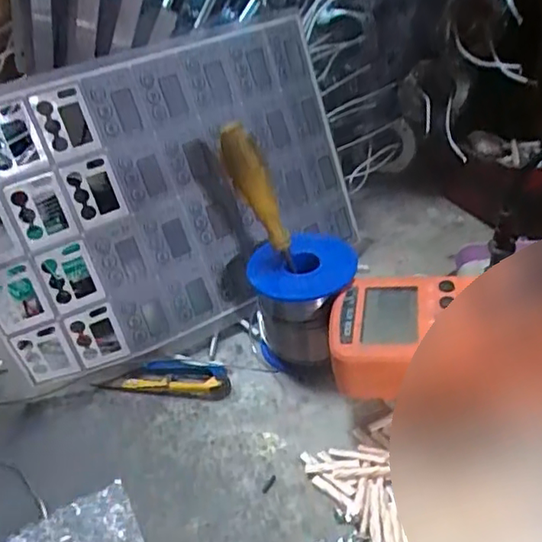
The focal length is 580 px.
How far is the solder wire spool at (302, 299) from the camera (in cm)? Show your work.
Endpoints: (302, 232), (302, 365)
Physical span ≈ 8.4 cm
Apparent span = 365 − 232 = 133 px
Depth = focal length × physical span ÷ apparent span = 580 × 8.4 ÷ 133 = 36.6 cm
